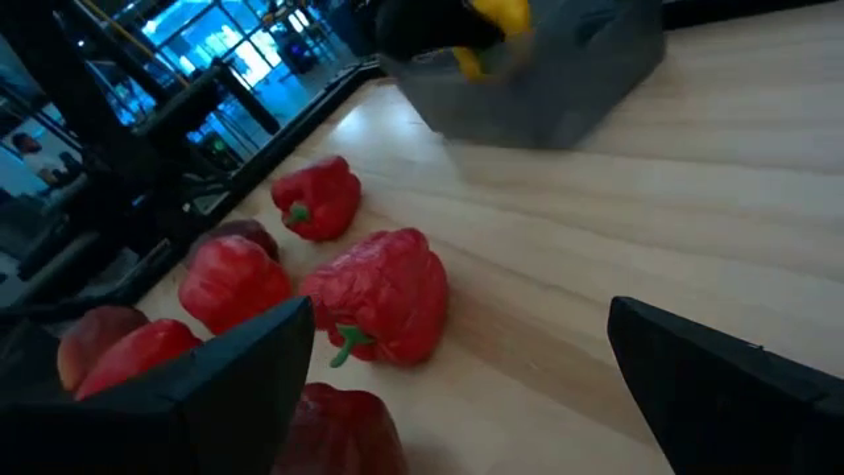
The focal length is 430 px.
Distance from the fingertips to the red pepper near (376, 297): 10.1 centimeters.
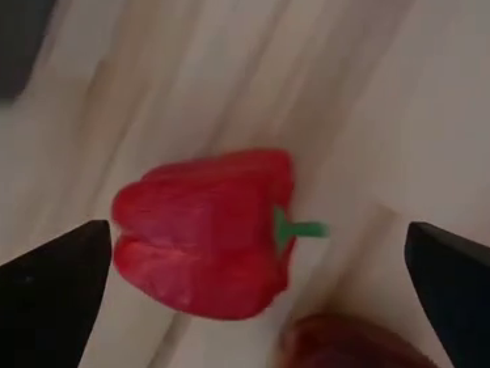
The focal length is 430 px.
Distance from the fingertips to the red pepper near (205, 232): 5.1 centimeters.
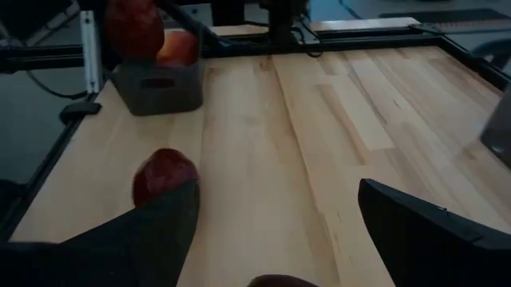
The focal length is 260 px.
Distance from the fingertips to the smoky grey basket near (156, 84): 33.2 centimeters.
